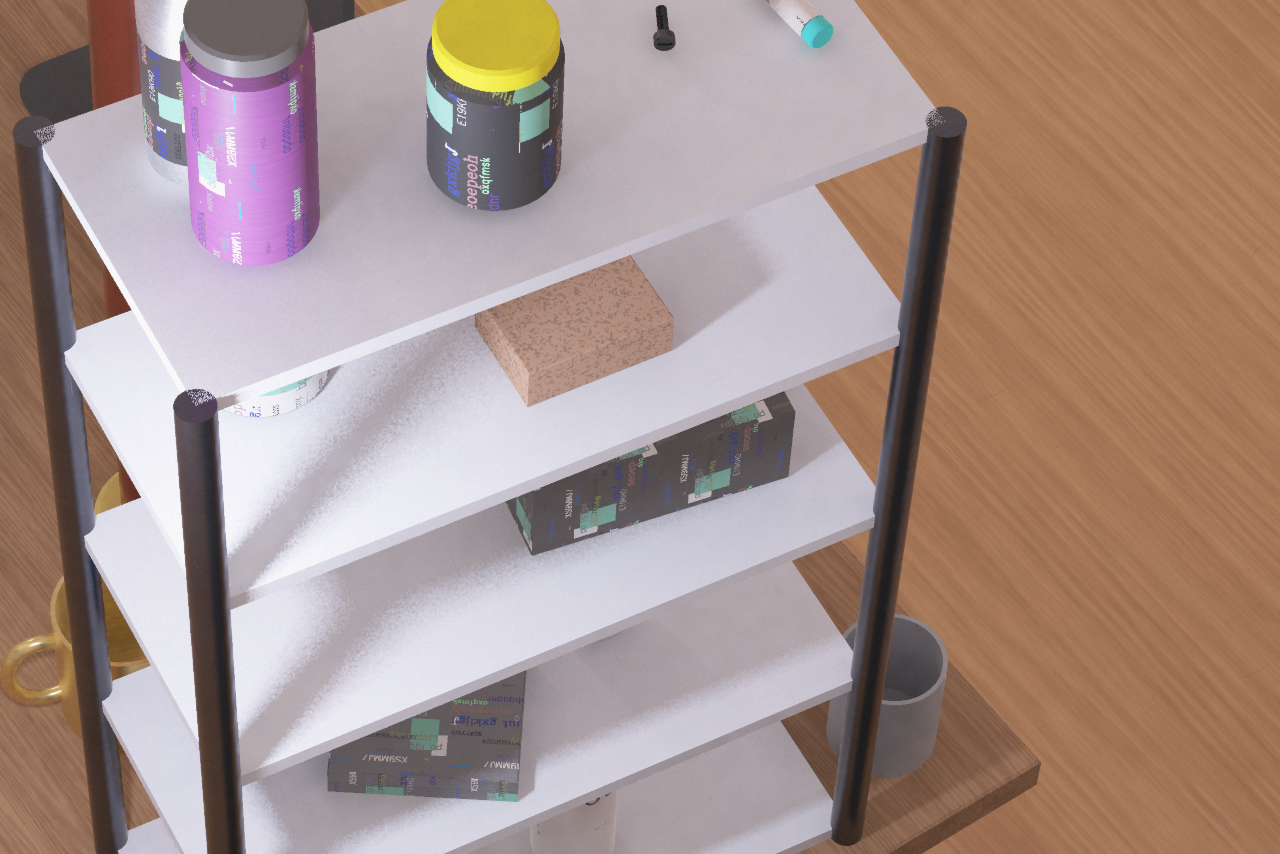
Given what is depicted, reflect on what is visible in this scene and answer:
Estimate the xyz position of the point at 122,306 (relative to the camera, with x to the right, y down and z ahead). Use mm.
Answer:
(-315, -73, 2591)

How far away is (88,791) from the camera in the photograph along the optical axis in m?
2.615

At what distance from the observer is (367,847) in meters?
2.471

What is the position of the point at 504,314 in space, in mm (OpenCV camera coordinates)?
(-72, -60, 2259)

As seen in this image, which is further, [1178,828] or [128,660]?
[1178,828]

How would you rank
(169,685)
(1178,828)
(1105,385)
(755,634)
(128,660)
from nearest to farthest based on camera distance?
(169,685) < (755,634) < (128,660) < (1178,828) < (1105,385)

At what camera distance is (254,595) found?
2182mm

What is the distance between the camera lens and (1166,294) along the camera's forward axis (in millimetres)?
4061

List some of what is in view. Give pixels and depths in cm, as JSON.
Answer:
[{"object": "bolt", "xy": [663, 32], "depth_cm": 218.8}]

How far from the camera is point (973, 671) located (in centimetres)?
378.1

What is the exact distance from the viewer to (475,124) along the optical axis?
6.784 ft

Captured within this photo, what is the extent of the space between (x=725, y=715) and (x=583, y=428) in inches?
13.57

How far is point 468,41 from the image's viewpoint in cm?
205.4

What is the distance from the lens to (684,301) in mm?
2307

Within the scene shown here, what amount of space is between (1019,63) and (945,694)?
5.175 feet

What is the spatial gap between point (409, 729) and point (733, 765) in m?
0.294

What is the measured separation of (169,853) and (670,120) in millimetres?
717

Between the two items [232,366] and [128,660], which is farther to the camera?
[128,660]
